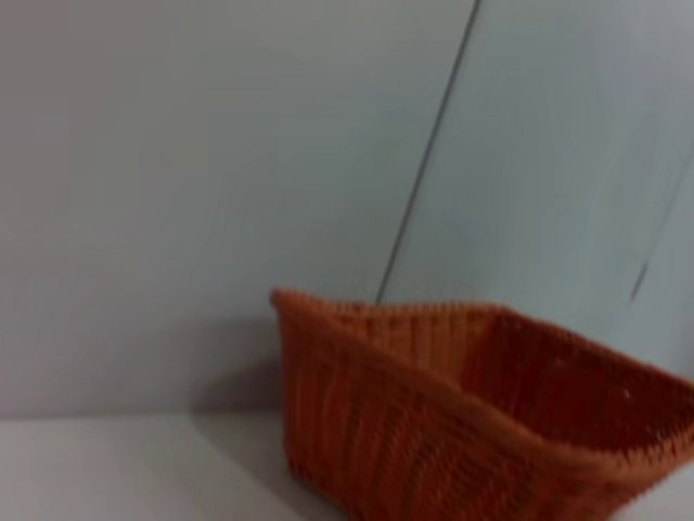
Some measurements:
the orange basket at pixel (455, 413) depth from viewpoint - 332 mm.
farther one between the point at (669, 350) and the point at (466, 470) - The point at (669, 350).
distance from camera to the point at (593, 391) - 555 mm.
